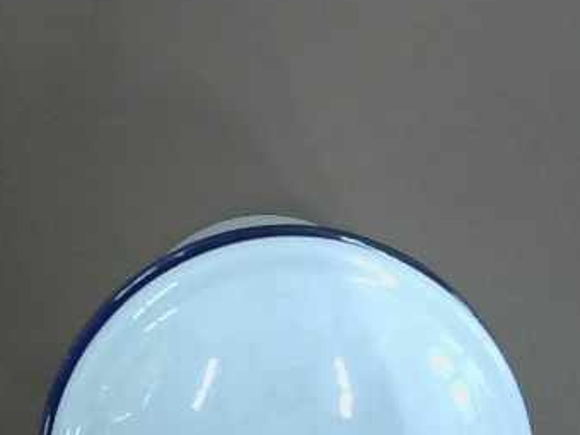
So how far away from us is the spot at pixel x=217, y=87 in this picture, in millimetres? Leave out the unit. 270
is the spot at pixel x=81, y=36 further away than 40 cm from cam no
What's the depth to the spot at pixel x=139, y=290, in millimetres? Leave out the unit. 167
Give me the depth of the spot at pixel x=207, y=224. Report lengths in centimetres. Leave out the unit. 27.4
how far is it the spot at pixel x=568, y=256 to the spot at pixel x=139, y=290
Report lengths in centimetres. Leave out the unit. 17.6
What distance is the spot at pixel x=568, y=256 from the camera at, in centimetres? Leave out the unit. 28.6
